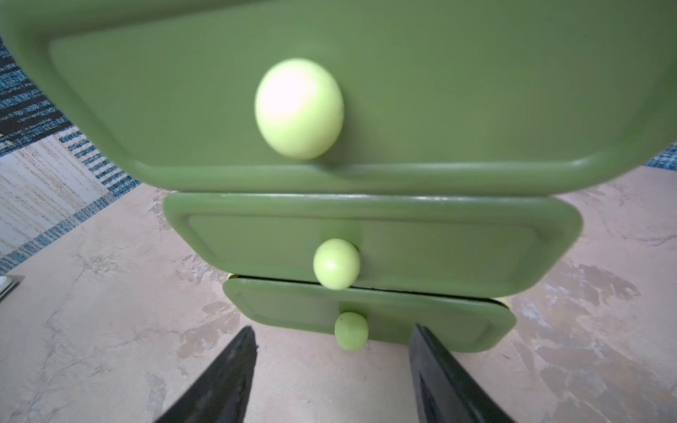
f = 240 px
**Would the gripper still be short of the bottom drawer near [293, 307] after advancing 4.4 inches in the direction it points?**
No.

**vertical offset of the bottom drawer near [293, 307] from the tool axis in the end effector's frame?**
Down by 2.2 inches.

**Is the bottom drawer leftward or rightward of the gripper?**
Left.

